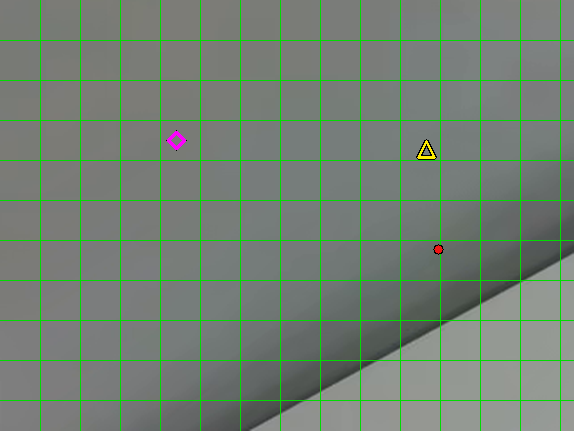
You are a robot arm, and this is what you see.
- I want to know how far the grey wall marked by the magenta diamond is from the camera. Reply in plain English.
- The camera is 43.4 centimeters from the grey wall marked by the magenta diamond.
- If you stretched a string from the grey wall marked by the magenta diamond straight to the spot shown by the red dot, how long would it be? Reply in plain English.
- About 19.0 centimeters apart.
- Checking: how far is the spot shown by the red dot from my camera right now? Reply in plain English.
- Close to 57.2 centimeters.
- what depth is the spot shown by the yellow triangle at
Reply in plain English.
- The depth is 51.9 centimeters.
